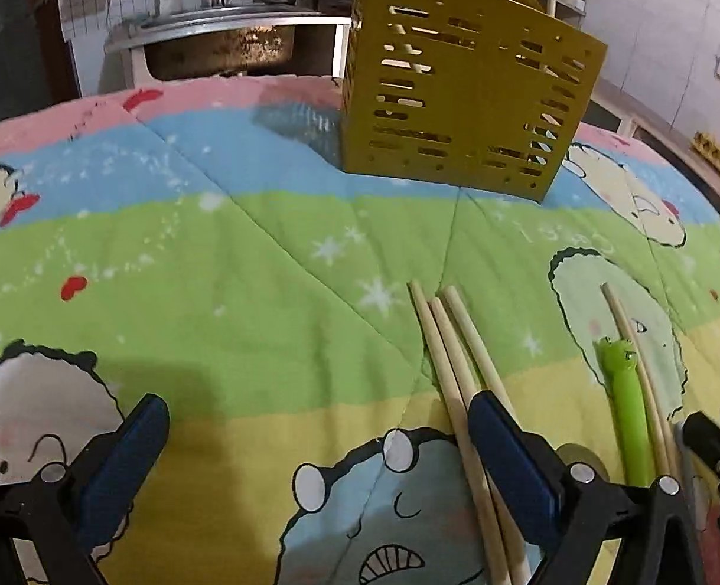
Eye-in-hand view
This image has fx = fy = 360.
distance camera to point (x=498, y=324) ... 5.9 inches.
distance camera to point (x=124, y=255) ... 5.7 inches.
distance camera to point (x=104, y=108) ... 9.5 inches.
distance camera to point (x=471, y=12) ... 5.5 inches.
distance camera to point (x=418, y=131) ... 7.9 inches.
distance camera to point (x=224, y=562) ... 3.2 inches.
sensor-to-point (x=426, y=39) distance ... 6.1 inches.
